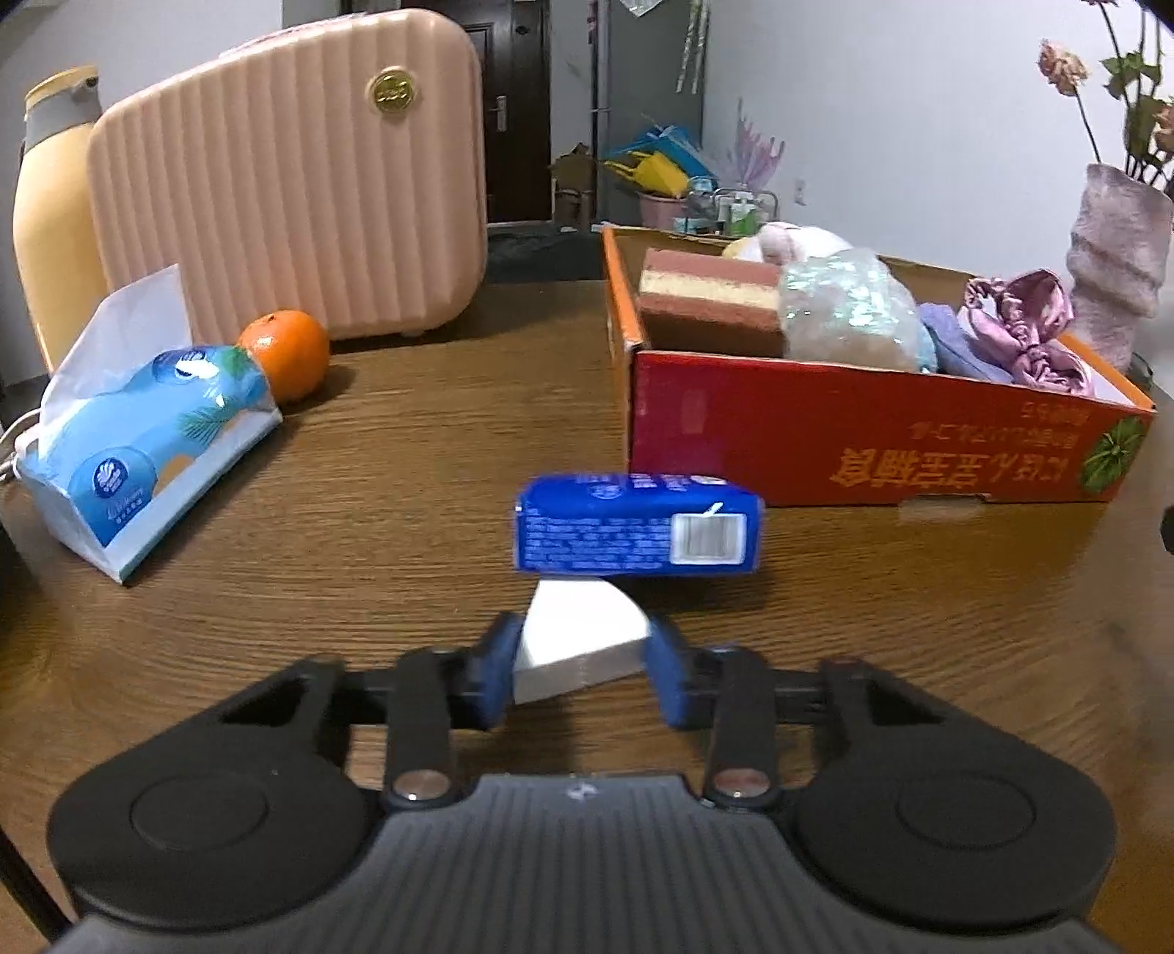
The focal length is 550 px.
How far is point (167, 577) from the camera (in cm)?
19.0
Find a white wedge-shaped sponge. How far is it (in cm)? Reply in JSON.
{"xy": [580, 643], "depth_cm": 14.1}
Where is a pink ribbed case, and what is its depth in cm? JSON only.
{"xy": [294, 169], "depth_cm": 27.1}
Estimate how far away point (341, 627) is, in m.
0.178
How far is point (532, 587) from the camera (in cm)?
19.6
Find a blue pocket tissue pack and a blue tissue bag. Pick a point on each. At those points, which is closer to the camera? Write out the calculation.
Blue pocket tissue pack: pixel (637, 534), depth ~ 16.3 cm
Blue tissue bag: pixel (147, 448), depth ~ 18.7 cm
Depths: 16.3 < 18.7
Answer: blue pocket tissue pack
